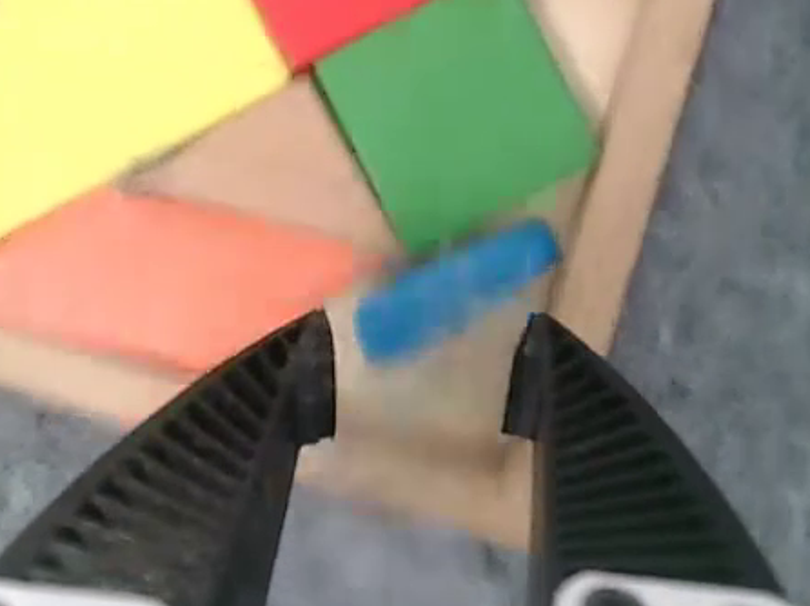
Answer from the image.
Width-wise, the green square at (x=454, y=102) comes in at 3.9 cm.
In this image, the depth of the green square at (x=454, y=102) is roughly 14.7 cm.
The yellow triangle at (x=100, y=48) has a depth from the camera of 14.8 cm.
